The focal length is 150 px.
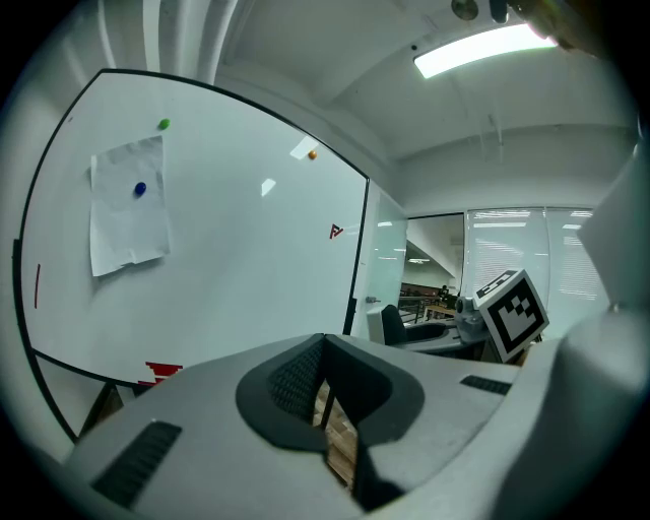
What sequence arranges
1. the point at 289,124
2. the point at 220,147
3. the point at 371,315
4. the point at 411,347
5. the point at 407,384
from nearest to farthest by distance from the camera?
the point at 407,384
the point at 411,347
the point at 371,315
the point at 220,147
the point at 289,124

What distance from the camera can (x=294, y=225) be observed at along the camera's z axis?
0.466 meters

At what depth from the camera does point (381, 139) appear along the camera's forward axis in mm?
2157

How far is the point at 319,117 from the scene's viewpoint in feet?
4.955

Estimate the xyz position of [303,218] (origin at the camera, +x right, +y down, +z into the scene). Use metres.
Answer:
(-0.073, -0.134, 0.484)

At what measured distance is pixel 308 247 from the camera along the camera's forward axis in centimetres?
50.3

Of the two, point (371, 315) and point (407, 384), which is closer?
point (407, 384)

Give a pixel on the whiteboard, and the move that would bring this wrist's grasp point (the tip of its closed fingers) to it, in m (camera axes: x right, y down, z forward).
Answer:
[234,285], offset (-0.248, 0.014, 0.255)

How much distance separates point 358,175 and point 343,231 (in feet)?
0.940

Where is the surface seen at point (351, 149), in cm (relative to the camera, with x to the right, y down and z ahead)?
(36.7, -155.0, 186.5)

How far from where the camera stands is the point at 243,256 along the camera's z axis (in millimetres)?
378

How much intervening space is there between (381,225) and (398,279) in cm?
95.9

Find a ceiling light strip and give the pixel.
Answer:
(478, 48)

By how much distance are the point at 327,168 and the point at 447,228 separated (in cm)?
248.2

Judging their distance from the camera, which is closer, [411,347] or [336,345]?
[336,345]

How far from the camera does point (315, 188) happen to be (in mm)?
506

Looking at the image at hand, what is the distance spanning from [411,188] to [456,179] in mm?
772

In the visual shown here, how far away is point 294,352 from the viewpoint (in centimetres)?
7.8

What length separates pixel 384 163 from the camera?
2.327m
